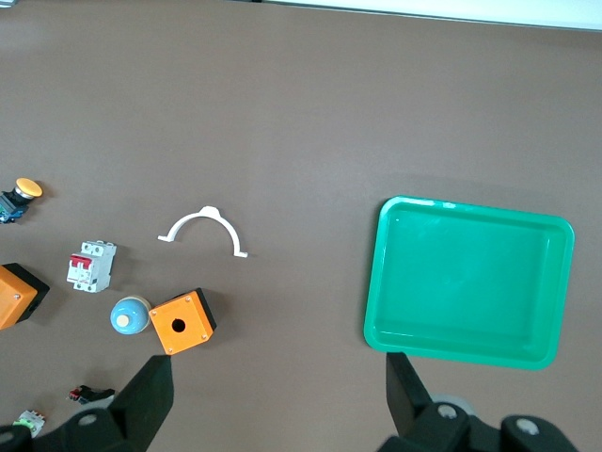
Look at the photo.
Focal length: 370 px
In this image, the depth of pixel 566,232 is roughly 598 mm.
Along the camera's viewing axis, pixel 69,171 is 622 mm out.
Pixel 55,237 is at a depth of 626 mm.
The distance from pixel 69,171 to pixel 361,381 is 626 mm.
The camera is separated from pixel 547,28 by 616 mm.
